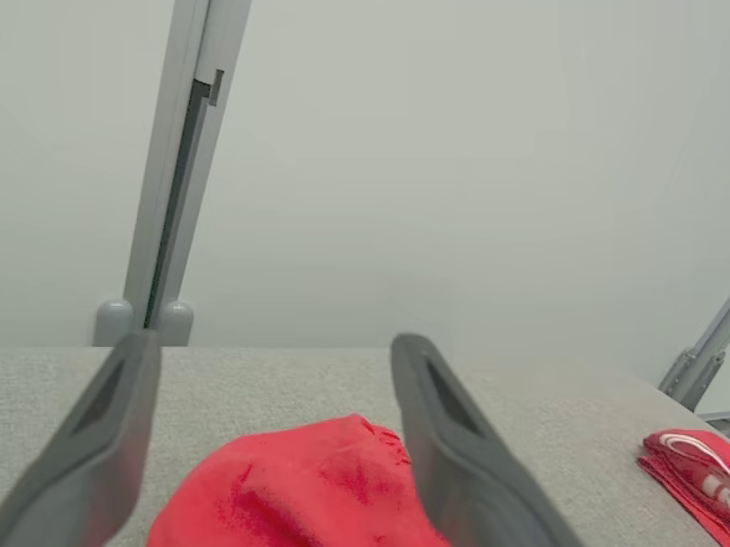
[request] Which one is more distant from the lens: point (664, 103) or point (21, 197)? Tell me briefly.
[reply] point (664, 103)
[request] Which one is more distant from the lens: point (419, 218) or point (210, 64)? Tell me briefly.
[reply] point (419, 218)
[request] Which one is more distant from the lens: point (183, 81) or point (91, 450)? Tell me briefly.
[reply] point (183, 81)
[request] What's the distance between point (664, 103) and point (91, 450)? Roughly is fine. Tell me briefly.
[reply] approx 94 centimeters
